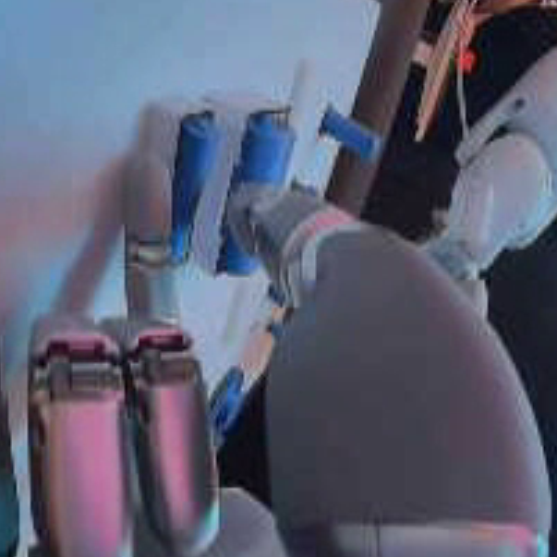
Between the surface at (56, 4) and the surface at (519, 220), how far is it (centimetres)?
40.3
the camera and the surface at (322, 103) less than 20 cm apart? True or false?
false
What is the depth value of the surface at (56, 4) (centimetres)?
7.2
